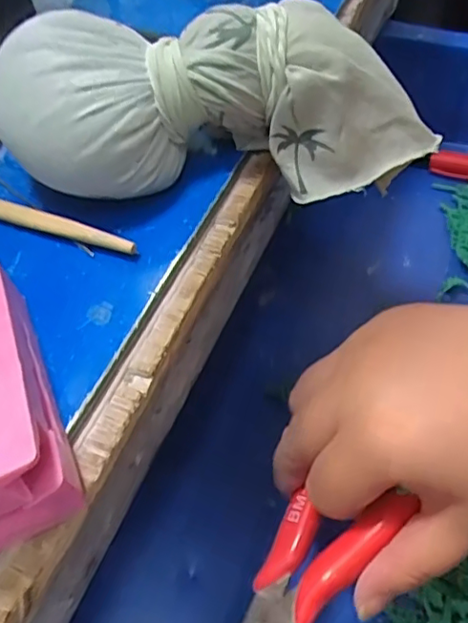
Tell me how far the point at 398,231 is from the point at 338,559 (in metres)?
0.210

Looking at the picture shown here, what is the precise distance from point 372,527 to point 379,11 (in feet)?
0.865

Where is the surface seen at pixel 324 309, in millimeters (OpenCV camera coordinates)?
(52, -1, 338)

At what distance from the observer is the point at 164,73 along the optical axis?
18.1 cm

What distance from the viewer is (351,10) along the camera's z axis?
262mm

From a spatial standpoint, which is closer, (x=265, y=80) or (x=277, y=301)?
(x=265, y=80)

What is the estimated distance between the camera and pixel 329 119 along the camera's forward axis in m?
0.191

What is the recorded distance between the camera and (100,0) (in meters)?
0.285

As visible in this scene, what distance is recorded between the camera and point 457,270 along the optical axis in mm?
344

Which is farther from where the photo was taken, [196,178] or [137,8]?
[137,8]

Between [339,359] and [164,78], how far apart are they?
0.385 ft

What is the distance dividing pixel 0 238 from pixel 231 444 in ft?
0.503

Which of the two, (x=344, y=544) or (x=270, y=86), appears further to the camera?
(x=344, y=544)

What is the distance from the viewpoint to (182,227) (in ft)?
0.642

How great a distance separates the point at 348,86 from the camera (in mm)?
187

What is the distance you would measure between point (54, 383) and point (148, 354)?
27mm

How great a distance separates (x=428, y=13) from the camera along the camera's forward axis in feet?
3.188

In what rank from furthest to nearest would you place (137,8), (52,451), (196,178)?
(137,8)
(196,178)
(52,451)

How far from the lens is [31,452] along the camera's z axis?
126 mm

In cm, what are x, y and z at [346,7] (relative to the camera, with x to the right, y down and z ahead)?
(5.1, -13.7, 26.2)

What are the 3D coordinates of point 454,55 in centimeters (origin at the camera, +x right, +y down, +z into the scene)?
(13.1, -15.3, 34.5)

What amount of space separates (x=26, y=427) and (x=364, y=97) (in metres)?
0.144

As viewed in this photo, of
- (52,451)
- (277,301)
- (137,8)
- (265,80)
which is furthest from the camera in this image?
(277,301)
